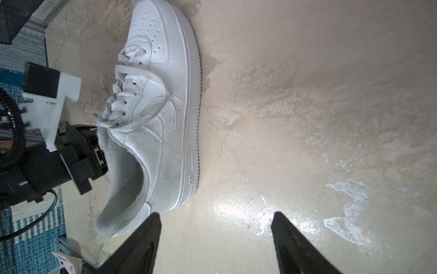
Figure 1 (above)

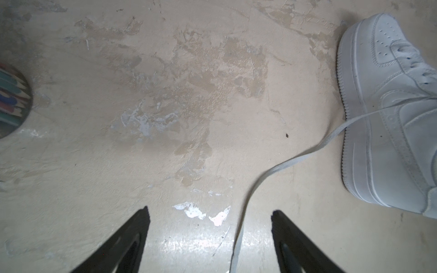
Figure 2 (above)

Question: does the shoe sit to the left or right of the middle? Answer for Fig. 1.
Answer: Left.

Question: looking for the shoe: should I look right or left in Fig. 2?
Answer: Right.

